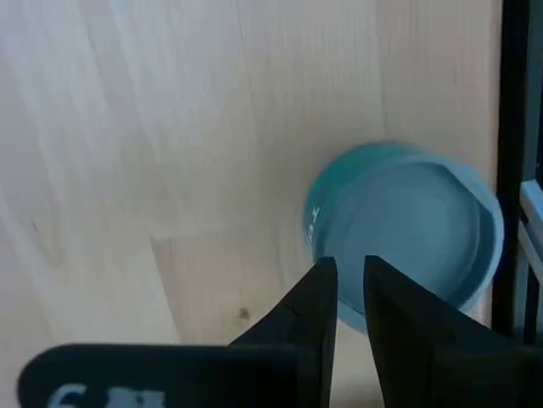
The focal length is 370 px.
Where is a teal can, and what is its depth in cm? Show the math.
Pixel: (406, 231)
Edge pixels: (311, 250), (499, 206)
Size in pixels = sqrt((499 - 311)**2 + (250 - 206)**2) = 193 px
True size ~ 6.5 cm
Distance from the camera = focal length * true size / size in pixels = 370 * 6.5 / 193 = 12.5 cm
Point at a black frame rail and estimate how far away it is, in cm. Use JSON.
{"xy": [513, 170], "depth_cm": 15.3}
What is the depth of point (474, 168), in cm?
15.1
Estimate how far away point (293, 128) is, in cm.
13.3
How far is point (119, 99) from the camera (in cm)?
12.0
